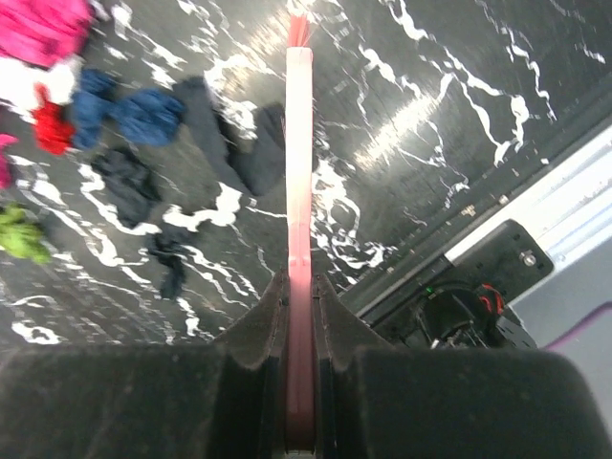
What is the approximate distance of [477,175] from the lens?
0.32 meters

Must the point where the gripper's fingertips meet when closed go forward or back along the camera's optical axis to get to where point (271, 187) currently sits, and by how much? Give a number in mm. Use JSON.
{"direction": "forward", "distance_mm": 171}

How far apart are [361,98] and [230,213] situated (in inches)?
5.71

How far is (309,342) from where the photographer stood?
0.09m

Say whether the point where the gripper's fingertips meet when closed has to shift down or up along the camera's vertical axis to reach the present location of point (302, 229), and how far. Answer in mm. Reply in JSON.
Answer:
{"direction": "up", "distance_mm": 21}

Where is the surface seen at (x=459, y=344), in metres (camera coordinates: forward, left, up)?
(0.257, -0.106, -0.077)

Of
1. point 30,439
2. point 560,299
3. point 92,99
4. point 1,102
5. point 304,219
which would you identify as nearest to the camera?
point 30,439

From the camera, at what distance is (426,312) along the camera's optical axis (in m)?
0.34

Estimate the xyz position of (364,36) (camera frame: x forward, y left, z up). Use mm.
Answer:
(277, -43, 146)

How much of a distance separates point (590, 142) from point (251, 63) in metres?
0.28

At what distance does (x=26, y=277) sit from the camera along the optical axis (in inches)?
13.93

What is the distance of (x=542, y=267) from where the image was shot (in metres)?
0.34

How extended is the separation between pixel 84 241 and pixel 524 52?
1.312 feet

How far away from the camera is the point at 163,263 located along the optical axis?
1.136ft

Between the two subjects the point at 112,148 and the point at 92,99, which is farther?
the point at 112,148

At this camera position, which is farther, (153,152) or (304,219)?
(153,152)

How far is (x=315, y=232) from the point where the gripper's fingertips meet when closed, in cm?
18.8

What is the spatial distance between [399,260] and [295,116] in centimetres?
24.0

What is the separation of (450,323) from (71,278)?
1.139 ft

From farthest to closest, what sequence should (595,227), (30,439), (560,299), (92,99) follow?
(560,299)
(595,227)
(92,99)
(30,439)

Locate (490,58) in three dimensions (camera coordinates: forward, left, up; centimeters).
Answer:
(28.3, -14.0, 13.3)

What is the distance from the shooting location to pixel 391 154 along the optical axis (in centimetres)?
31.0

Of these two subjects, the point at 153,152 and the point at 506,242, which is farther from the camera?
the point at 506,242

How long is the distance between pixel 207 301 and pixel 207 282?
21 mm

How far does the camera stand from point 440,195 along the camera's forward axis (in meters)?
0.32

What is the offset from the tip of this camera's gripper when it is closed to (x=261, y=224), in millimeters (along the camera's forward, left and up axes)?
(184, 38, 28)

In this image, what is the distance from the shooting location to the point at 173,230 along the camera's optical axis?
335 mm
